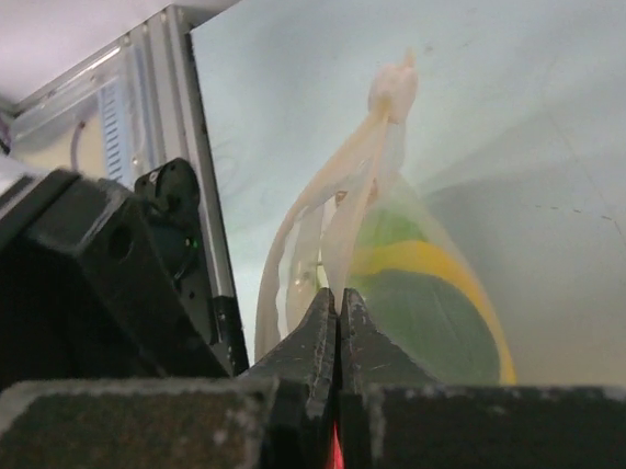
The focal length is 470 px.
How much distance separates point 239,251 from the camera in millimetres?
449

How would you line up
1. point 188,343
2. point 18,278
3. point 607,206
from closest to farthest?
point 18,278 < point 188,343 < point 607,206

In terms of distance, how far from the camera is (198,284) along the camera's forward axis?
1.468ft

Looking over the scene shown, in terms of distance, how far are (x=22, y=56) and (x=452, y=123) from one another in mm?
536

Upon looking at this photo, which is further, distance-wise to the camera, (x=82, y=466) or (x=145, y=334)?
(x=145, y=334)

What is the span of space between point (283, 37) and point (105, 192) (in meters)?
0.425

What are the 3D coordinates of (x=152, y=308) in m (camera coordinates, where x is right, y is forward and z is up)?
(-0.039, 0.119, -0.018)

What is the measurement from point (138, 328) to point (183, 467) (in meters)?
0.090

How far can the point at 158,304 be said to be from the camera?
12.1 centimetres

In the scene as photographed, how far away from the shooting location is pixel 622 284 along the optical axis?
302mm

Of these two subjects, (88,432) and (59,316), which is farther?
(59,316)

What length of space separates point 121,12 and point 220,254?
1.103ft

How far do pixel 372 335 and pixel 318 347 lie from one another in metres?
0.013

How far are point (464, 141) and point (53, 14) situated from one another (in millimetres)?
492

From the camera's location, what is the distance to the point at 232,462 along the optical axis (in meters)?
0.031

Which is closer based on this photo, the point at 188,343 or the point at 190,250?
the point at 188,343

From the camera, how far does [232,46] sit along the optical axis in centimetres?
51.5

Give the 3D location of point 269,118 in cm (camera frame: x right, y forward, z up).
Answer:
(-4.2, 47.0, 11.4)

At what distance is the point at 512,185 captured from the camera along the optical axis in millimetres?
350

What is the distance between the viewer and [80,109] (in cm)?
60.7

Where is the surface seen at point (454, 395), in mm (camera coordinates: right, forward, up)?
(10, 33, -12)

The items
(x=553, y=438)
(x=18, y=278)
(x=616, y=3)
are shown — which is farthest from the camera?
(x=616, y=3)

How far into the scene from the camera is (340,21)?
1.505 ft
